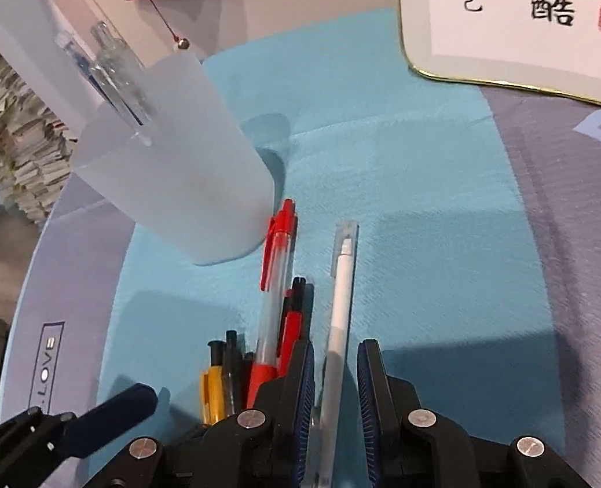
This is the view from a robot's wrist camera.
The depth of the surface at (263, 345) is 152 mm.
The depth of the surface at (310, 314) is 161 mm.
The depth of the white pen at pixel (341, 320) is 149 mm.
The depth of the red pen at pixel (275, 280) is 170 mm.
The depth of the surface at (270, 105) is 258 mm.
The depth of the surface at (69, 188) is 341 mm.
